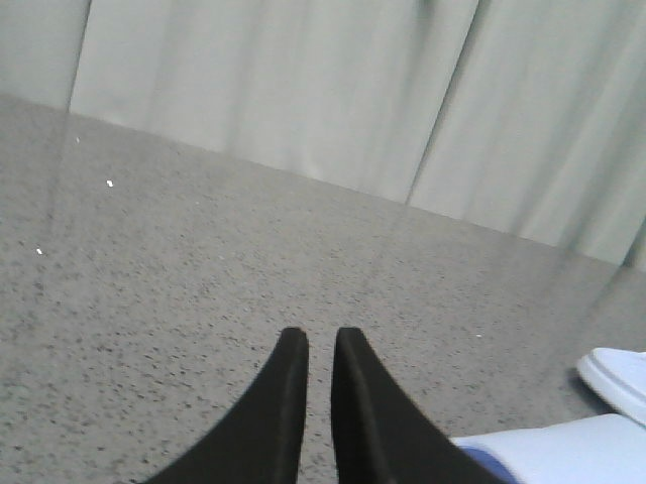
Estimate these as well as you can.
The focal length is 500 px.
- Identify the one closer to the camera: the spot at pixel (192, 210) or the spot at pixel (404, 61).
- The spot at pixel (192, 210).
- distance from camera to the spot at pixel (174, 344)? Give it in centimeters. Roughly is fine.
- 26 centimetres.
- Camera distance of the spot at pixel (451, 367)? Give it in centimeters. Roughly is fine.
- 33 centimetres.
- The spot at pixel (486, 44) or the spot at pixel (240, 369): which one is farther away from the camera?
- The spot at pixel (486, 44).
- Give me the direct distance from the spot at pixel (486, 44) to the spot at pixel (240, 369). Give it in centimeters. Roughly is fine.
- 53 centimetres.
- distance from camera to the spot at pixel (18, 155)? Give it in centimeters. Roughly is fine.
- 42 centimetres.
